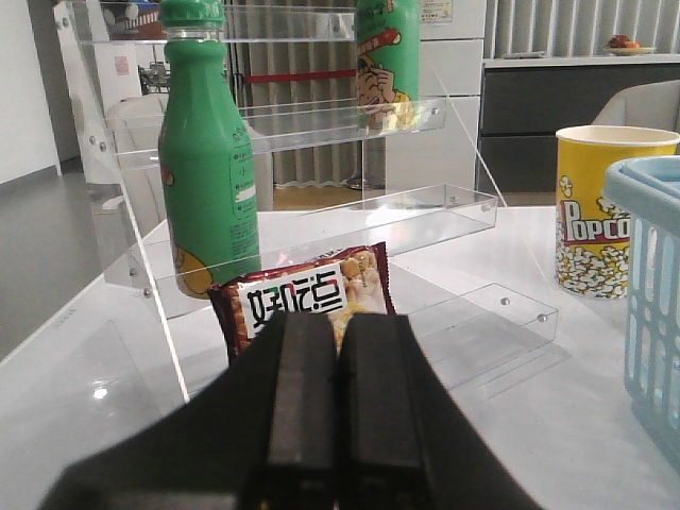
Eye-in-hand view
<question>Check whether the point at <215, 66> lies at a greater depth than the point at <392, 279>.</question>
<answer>no</answer>
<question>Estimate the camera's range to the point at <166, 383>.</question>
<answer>45.6 centimetres</answer>
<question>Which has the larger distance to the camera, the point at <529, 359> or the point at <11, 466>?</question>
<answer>the point at <529, 359></answer>
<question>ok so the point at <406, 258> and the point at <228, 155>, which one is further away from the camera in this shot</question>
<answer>the point at <406, 258></answer>
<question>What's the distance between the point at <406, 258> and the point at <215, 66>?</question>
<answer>43.0 centimetres</answer>
